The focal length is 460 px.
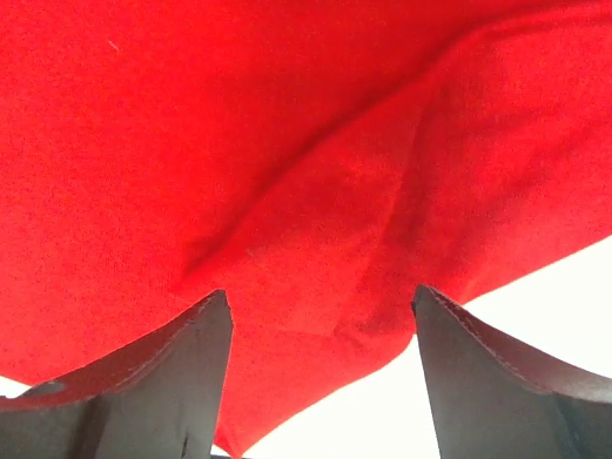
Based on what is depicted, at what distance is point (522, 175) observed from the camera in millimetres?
167

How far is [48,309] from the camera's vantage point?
9.19 inches

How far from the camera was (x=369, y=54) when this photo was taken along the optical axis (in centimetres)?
16.1

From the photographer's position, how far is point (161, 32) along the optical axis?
0.561 ft

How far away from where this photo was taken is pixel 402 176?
0.176 meters

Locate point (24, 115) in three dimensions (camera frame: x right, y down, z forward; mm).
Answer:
(-115, -46, 193)

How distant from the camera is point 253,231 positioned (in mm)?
192

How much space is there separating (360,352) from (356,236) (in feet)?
0.191

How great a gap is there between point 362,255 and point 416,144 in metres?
0.049

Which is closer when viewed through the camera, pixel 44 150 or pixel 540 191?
pixel 540 191

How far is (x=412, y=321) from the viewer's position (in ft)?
0.652

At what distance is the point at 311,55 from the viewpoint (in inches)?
6.48

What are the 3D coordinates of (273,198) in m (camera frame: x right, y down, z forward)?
(-0.013, -0.012, 0.186)

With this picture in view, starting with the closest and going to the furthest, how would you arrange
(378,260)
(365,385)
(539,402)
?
(539,402) < (378,260) < (365,385)

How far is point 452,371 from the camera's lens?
10.4 centimetres

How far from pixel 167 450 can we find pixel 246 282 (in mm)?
109

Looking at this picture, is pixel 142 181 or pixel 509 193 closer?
pixel 509 193

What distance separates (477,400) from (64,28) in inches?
7.35

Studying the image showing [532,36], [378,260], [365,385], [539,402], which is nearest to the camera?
[539,402]

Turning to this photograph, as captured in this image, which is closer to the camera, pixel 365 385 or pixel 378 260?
pixel 378 260

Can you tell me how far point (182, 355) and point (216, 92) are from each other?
0.111 meters

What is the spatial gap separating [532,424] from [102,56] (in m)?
0.184

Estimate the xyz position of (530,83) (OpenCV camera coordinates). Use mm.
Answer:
(77, -50, 154)
